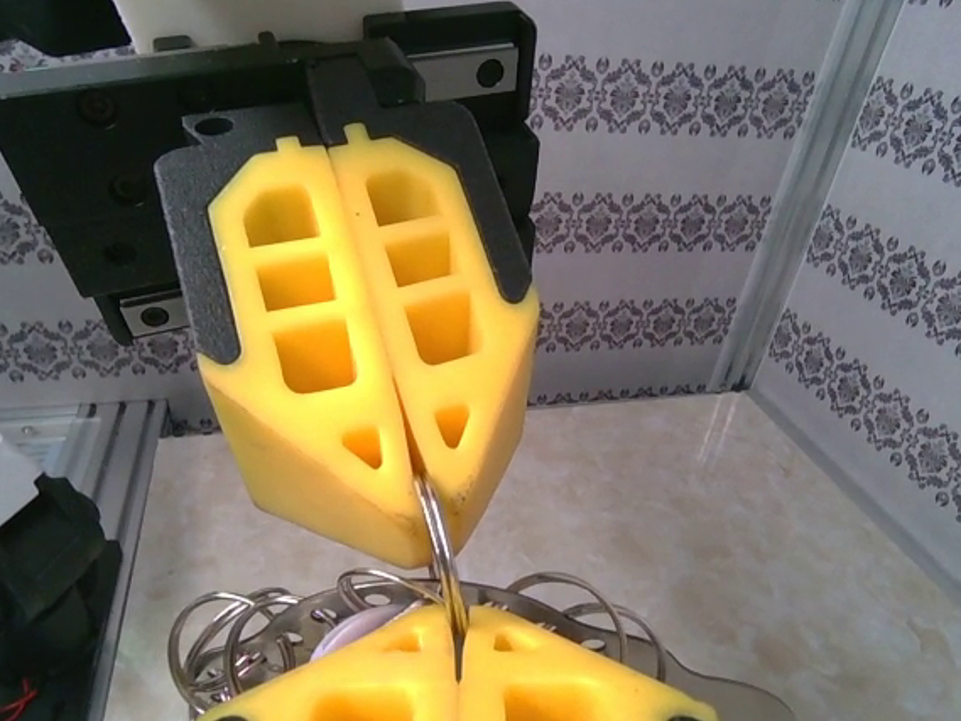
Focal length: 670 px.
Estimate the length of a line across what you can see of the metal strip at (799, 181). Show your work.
True size ≈ 5.1 cm
Edges: (784, 176), (826, 192)
Apparent size = √((826 − 784)² + (192 − 176)²) = 45 px
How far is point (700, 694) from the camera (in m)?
0.497
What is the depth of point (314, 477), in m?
0.092
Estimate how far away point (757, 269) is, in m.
0.830
